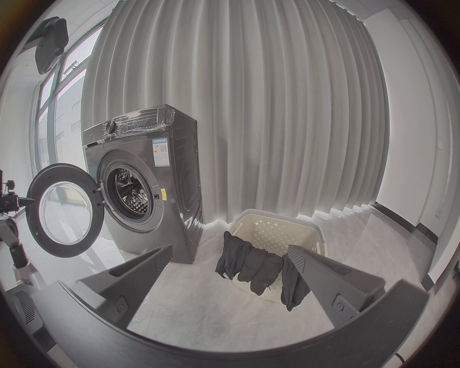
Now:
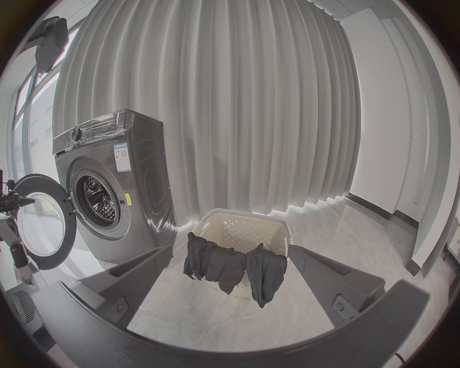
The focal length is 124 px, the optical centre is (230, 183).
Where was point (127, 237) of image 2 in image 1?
[157, 230]
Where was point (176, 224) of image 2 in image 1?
[203, 221]
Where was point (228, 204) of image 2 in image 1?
[256, 206]
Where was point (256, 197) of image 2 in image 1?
[284, 200]
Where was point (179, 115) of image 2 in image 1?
[212, 114]
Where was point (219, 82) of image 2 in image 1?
[252, 82]
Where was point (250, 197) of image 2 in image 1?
[278, 200]
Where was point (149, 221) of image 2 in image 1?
[181, 216]
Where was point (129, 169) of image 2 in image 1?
[167, 164]
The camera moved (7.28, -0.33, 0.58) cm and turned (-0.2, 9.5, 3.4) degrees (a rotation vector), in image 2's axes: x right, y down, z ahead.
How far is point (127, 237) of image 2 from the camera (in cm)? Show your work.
In image 1: (157, 230)
Lens distortion: too large to triangulate
Estimated depth ≈ 48.7 cm
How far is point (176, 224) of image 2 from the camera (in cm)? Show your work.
In image 1: (203, 221)
Lens distortion: small
Corrected for the turn = (203, 221) rotated by (0.2, -9.5, -3.4) degrees = (183, 225)
Parallax in x = 183 - 176 = 7 px, too small to triangulate
Estimated depth ≈ 94.0 cm
